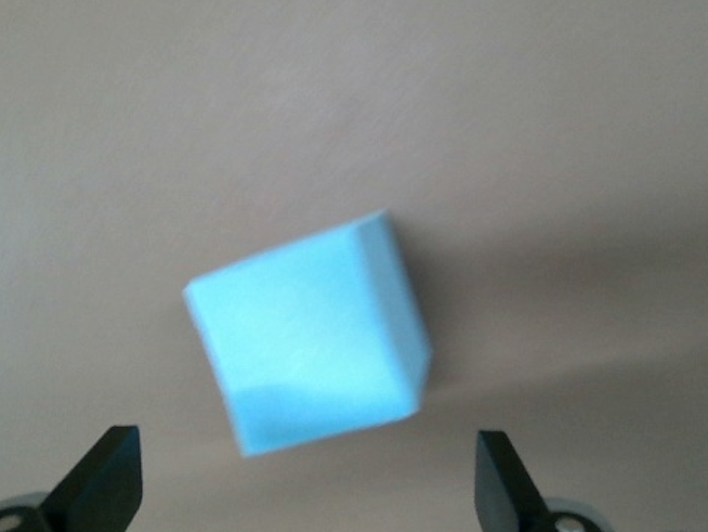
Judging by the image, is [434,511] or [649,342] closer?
[649,342]

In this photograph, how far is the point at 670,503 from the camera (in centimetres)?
22.7

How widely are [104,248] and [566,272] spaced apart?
0.644ft

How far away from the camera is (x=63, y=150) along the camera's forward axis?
252 mm

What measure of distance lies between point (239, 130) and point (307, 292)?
96 mm

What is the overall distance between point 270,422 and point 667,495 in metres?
0.160

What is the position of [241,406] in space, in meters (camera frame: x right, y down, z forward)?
(-0.035, 0.043, 0.181)

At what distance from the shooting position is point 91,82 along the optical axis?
0.244 metres

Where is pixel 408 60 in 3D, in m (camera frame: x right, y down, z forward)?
(0.021, -0.079, 0.217)

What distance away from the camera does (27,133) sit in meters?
0.254

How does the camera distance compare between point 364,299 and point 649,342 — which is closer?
point 364,299

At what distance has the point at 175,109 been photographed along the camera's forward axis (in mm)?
238

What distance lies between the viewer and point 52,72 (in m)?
0.246

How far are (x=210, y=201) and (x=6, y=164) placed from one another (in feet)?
0.334

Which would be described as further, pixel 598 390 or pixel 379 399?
pixel 598 390

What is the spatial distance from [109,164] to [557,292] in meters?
0.195

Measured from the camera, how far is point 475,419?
236mm

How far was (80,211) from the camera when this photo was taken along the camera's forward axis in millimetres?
255

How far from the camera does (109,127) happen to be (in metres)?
0.246

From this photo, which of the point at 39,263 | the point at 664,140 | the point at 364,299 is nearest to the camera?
the point at 364,299

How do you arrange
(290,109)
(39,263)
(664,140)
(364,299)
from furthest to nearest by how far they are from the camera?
(39,263), (290,109), (664,140), (364,299)

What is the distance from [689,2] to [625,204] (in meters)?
0.074

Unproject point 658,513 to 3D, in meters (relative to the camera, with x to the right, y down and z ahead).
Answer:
(0.119, 0.096, 0.229)
